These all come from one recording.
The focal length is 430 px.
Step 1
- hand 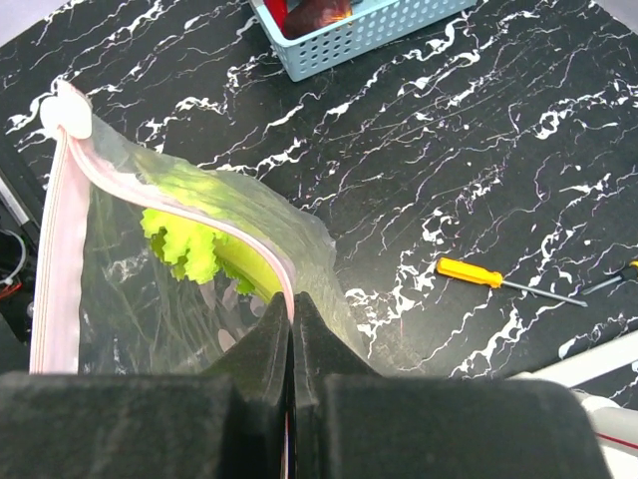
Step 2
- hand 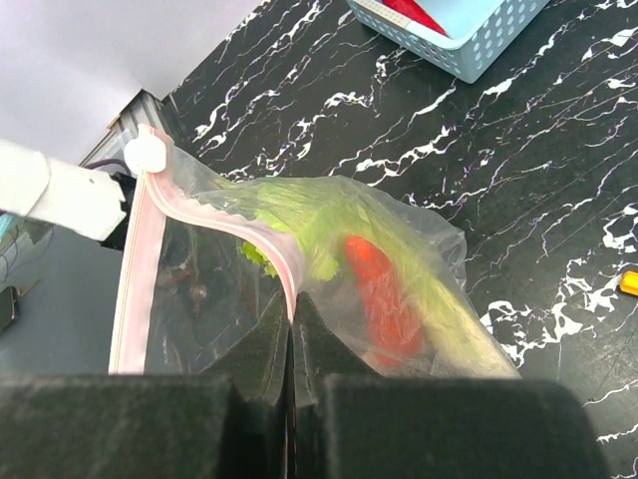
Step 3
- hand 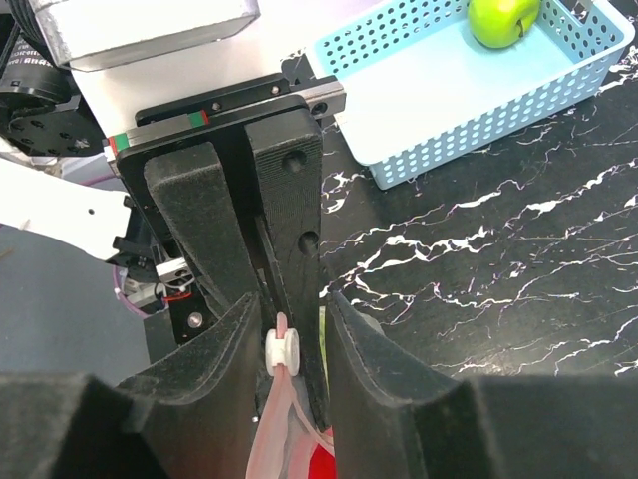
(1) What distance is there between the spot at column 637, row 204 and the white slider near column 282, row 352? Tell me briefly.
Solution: I get 46.7 centimetres.
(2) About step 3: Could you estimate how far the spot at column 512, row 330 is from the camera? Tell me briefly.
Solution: Its depth is about 44.4 centimetres.
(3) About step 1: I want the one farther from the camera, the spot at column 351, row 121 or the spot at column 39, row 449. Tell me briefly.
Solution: The spot at column 351, row 121 is further.
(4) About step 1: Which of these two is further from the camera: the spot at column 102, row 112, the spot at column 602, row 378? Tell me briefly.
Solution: The spot at column 102, row 112 is the more distant one.
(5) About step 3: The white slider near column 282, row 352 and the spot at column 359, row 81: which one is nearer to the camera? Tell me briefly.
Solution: The white slider near column 282, row 352 is closer to the camera.
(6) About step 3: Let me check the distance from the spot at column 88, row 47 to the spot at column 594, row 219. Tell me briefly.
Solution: Roughly 50.0 centimetres.
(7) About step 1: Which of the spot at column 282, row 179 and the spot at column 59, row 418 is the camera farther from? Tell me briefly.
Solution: The spot at column 282, row 179 is the more distant one.
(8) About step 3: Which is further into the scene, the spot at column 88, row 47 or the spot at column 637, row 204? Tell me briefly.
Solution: The spot at column 637, row 204.
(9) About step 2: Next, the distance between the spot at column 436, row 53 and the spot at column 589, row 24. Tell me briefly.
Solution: They're about 14.7 centimetres apart.
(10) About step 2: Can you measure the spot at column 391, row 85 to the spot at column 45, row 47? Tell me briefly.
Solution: approx 50.1 centimetres
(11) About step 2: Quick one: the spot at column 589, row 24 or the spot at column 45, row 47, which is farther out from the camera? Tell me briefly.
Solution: It would be the spot at column 45, row 47.
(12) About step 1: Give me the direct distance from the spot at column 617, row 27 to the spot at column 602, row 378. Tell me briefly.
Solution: Straight line: 44.1 centimetres.
